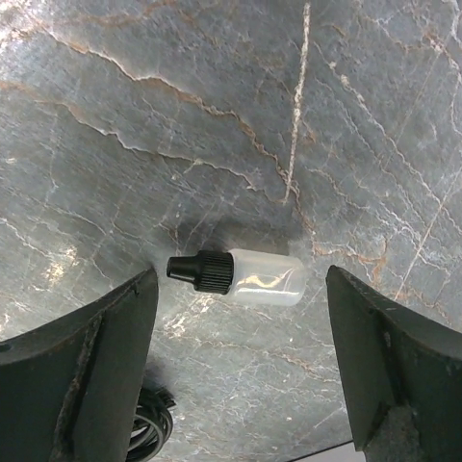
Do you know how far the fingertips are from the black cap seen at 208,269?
roughly 0.017 m
